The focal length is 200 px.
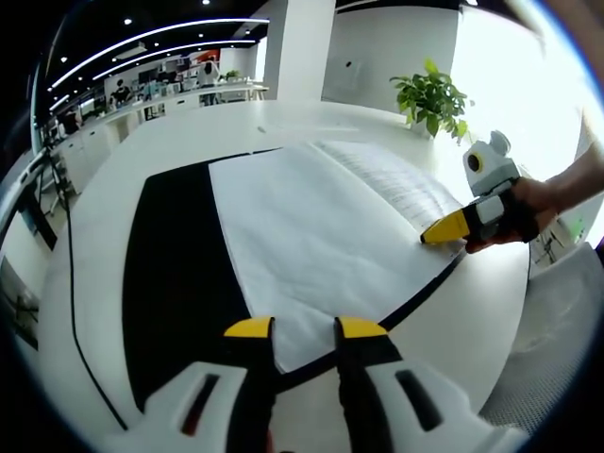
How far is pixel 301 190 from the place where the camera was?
237mm

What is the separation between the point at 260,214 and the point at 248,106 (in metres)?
0.732

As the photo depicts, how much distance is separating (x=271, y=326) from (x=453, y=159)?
2.453ft

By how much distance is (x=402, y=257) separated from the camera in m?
0.170

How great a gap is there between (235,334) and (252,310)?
1.52 inches

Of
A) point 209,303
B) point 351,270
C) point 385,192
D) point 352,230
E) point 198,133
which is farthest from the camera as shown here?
point 198,133

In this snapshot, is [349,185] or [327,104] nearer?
[349,185]

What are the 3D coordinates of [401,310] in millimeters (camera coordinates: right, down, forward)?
(77, 67, 135)

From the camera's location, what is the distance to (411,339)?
118 mm

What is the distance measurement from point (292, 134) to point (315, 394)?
453 mm

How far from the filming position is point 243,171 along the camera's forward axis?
26.5cm

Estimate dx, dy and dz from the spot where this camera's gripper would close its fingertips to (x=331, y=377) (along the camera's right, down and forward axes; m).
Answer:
(0.014, 0.037, -0.017)

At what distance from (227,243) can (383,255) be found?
141 millimetres

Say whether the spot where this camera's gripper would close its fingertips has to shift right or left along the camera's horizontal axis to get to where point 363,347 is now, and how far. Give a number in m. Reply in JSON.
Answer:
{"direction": "right", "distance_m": 0.021}

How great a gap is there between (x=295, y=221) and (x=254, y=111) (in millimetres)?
602

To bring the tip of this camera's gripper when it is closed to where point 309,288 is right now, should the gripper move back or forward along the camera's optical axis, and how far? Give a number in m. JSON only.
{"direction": "forward", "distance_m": 0.028}

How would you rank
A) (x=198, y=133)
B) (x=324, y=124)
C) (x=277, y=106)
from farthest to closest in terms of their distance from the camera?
1. (x=277, y=106)
2. (x=324, y=124)
3. (x=198, y=133)

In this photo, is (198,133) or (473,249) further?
(198,133)

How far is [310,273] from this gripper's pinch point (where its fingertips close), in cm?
4.4

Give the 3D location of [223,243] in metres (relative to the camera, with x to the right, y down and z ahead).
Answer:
(-0.073, 0.016, 0.168)

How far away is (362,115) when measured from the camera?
77.7 centimetres

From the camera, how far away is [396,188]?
0.260 meters

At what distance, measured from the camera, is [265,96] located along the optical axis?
2535 mm

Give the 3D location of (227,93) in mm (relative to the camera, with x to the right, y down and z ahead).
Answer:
(-1550, -2672, 3151)

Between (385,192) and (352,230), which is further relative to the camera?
(385,192)

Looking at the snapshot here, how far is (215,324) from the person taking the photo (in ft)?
0.378

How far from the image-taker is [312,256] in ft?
0.545
